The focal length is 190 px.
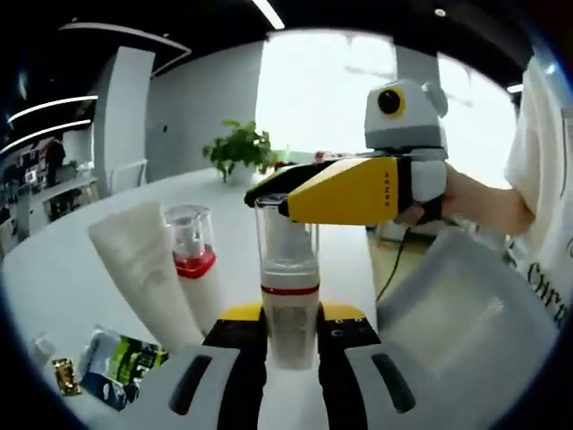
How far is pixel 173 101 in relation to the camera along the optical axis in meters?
2.313

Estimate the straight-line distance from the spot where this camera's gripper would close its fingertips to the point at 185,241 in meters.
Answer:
0.084

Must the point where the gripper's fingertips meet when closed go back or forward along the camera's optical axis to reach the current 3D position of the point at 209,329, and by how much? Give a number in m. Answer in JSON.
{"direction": "forward", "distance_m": 0.030}

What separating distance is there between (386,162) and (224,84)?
2948mm

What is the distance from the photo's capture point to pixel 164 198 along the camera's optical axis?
0.670m

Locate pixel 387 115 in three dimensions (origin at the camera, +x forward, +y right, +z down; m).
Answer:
(0.132, 0.083, -0.085)

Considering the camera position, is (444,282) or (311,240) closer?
(311,240)

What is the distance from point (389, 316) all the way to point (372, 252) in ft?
5.833

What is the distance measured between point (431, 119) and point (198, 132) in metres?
3.027

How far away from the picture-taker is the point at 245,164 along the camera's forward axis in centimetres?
89.1

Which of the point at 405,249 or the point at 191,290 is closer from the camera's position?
the point at 191,290

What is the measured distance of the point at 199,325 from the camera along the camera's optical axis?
0.477ft

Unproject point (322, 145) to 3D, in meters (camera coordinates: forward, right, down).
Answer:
(2.197, 0.392, -0.842)

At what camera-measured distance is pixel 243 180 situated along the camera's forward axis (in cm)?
95.2

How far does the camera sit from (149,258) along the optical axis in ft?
0.302

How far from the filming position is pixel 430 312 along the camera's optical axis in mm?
162

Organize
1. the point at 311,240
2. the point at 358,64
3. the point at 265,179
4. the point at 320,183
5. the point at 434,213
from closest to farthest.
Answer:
the point at 320,183
the point at 311,240
the point at 265,179
the point at 434,213
the point at 358,64

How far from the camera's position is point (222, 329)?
0.240ft

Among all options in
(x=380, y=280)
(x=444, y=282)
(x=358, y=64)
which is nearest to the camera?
(x=444, y=282)

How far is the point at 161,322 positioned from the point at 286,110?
8.114 feet

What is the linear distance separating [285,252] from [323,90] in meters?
2.445

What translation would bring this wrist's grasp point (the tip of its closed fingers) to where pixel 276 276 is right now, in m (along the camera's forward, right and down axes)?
(-0.045, -0.004, -0.024)

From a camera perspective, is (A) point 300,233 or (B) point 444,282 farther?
(B) point 444,282

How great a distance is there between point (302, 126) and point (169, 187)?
180.5 centimetres

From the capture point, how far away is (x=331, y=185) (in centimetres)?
6.2

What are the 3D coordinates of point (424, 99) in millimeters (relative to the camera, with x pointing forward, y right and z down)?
(102, 106, -91)

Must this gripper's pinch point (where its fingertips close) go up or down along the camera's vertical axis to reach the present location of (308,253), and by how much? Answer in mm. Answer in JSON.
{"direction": "up", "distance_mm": 34}
